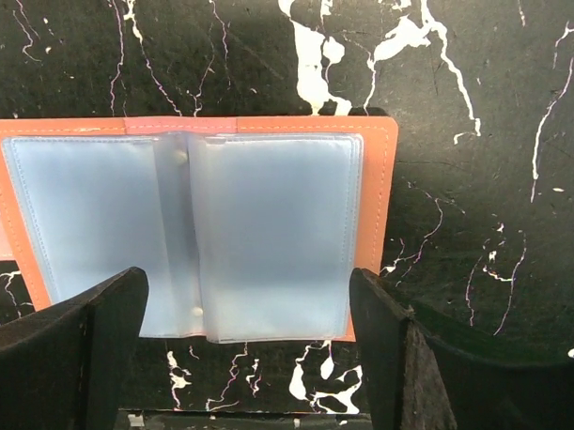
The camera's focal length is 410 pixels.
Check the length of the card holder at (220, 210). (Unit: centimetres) It comes to about 13.6 centimetres.
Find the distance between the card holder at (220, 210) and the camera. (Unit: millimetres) Depth: 161 millimetres.
